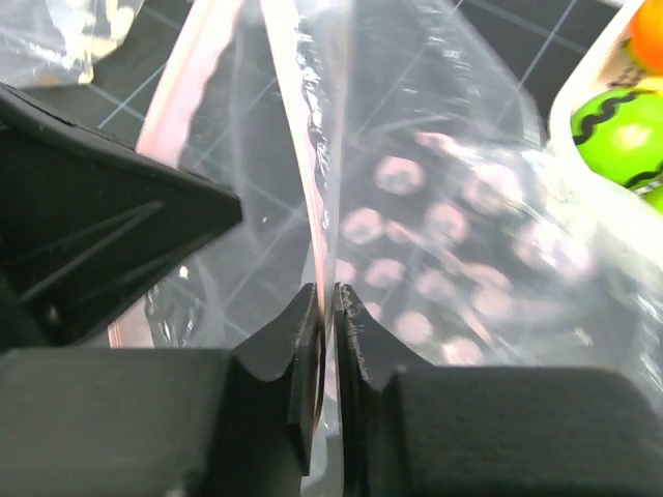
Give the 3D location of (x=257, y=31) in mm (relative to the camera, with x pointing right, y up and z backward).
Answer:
(-80, 228, -425)

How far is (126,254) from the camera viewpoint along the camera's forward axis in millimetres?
124

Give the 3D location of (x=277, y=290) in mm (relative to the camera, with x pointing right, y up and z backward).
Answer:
(-45, -35, -330)

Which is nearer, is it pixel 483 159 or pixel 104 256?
pixel 104 256

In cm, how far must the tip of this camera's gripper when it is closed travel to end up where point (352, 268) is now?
18.8

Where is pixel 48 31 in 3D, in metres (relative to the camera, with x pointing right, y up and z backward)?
(-0.261, 0.199, -0.368)

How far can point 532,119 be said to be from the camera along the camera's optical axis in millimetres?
392

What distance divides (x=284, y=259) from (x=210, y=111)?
0.17 m

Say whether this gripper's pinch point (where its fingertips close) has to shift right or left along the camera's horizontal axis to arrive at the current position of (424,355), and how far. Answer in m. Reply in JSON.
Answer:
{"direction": "right", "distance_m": 0.074}

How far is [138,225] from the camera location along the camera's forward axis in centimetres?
12.3

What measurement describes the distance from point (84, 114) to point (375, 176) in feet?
0.93

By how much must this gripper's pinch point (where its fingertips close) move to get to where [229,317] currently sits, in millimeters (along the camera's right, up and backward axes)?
(-80, -37, -174)

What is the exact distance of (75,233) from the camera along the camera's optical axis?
0.362 ft

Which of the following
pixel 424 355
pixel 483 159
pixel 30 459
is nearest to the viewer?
pixel 30 459

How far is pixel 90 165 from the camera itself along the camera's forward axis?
0.347 ft

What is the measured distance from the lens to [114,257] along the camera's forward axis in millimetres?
121

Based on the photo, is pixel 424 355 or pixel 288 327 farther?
pixel 424 355

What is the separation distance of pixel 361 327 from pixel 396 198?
0.889 feet

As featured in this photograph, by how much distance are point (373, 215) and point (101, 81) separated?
303 millimetres

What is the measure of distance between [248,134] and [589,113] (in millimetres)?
287

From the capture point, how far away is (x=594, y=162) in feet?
1.03

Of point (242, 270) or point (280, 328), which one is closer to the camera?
point (280, 328)

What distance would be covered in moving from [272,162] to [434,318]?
7.75 inches

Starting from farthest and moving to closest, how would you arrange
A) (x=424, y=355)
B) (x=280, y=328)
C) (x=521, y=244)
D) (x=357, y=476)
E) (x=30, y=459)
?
1. (x=521, y=244)
2. (x=424, y=355)
3. (x=280, y=328)
4. (x=357, y=476)
5. (x=30, y=459)

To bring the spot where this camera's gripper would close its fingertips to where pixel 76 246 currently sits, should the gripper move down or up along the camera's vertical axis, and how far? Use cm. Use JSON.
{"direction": "up", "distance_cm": 1.8}

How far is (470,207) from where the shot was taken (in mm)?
357

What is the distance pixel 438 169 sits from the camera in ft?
1.21
